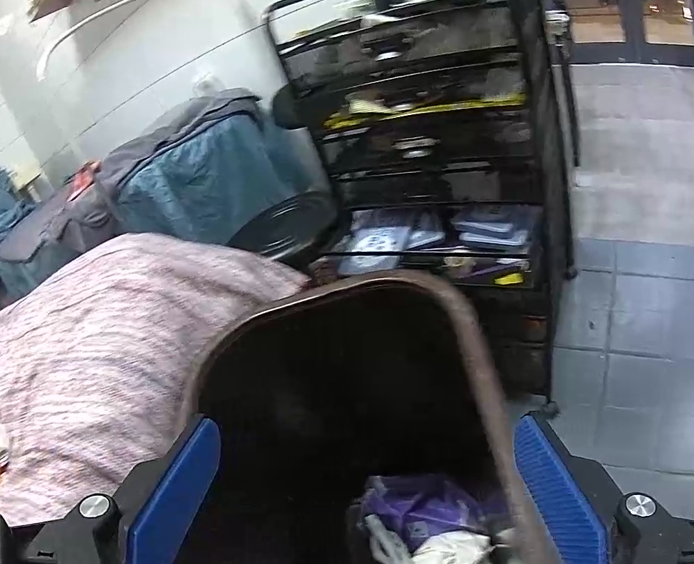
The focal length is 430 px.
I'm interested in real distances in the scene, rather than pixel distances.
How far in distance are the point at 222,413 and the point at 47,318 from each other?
0.762 ft

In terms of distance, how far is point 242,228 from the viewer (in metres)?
1.039

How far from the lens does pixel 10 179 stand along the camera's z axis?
211.2 cm

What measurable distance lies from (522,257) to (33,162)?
10.251ft

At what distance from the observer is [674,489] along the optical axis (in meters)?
0.586

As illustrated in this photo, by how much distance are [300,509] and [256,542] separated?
8.6 cm

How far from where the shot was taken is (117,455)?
226mm

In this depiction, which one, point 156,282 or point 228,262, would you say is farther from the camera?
point 228,262

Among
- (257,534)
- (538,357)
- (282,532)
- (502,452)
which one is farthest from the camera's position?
(538,357)

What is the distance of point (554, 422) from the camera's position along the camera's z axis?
2.689 ft

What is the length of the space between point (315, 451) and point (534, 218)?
45.4cm

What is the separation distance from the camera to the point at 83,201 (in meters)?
0.833

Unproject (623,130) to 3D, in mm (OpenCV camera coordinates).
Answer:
(1494, -857, 1892)

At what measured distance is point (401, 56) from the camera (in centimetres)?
49.1

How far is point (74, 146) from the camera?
2.007 m

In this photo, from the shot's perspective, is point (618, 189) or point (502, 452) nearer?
point (502, 452)

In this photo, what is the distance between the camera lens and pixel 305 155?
1301mm

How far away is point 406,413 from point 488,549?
0.546ft

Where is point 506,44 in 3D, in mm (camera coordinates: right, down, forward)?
(183, -283, 427)

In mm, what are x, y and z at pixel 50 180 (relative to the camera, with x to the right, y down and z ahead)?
(-2120, -752, 2470)

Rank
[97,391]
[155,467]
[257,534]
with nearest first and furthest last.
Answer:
[155,467] → [97,391] → [257,534]

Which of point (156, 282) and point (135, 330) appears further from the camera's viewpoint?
point (156, 282)

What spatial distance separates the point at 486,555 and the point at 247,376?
286 millimetres
